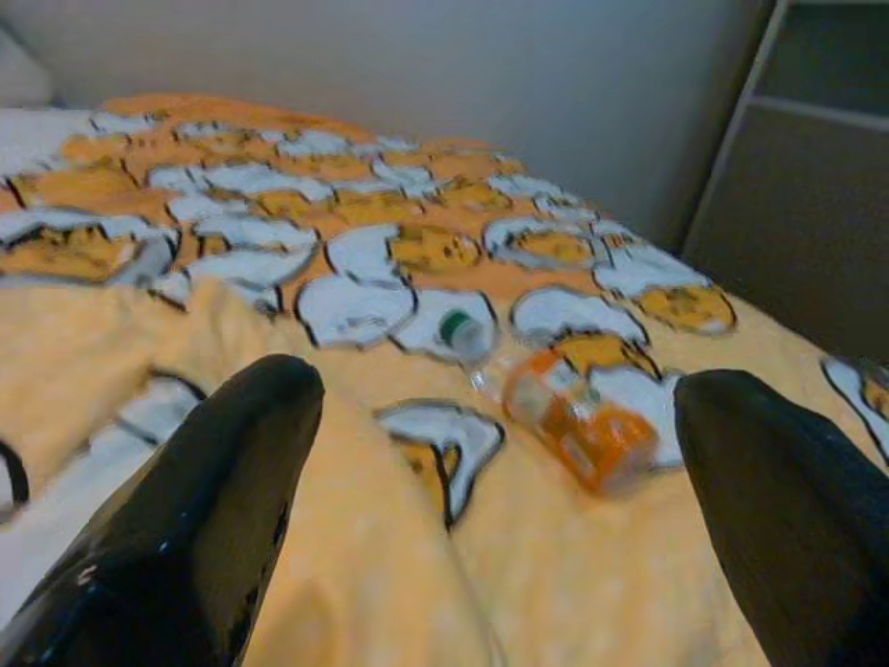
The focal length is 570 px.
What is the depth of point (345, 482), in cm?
25.8
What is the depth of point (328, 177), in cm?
88.3
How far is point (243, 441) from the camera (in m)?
0.072
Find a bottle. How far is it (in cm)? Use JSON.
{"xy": [600, 441], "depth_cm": 35.5}
